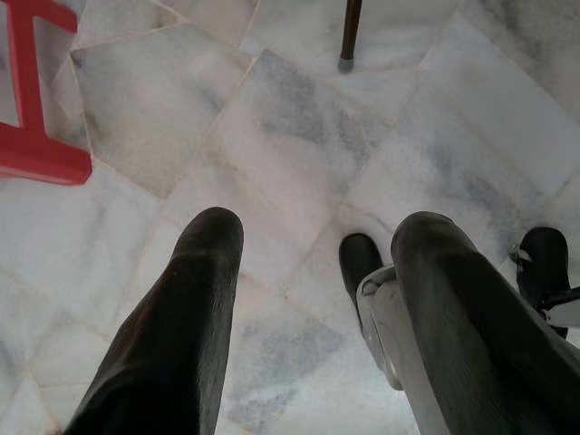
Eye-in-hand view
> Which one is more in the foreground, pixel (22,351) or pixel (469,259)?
pixel (469,259)
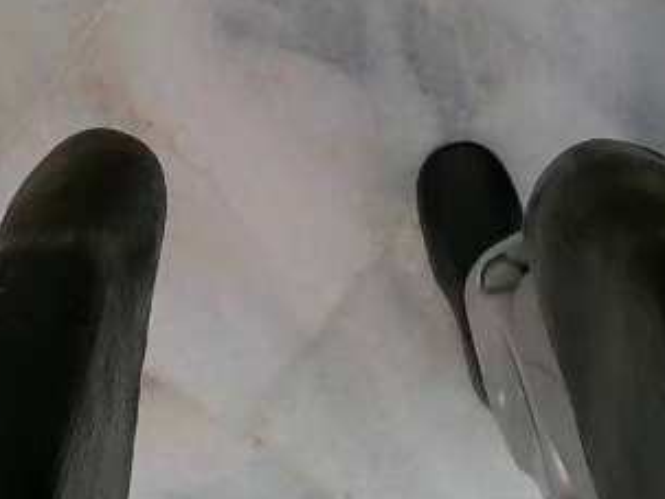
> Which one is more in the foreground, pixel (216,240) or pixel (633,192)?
pixel (633,192)
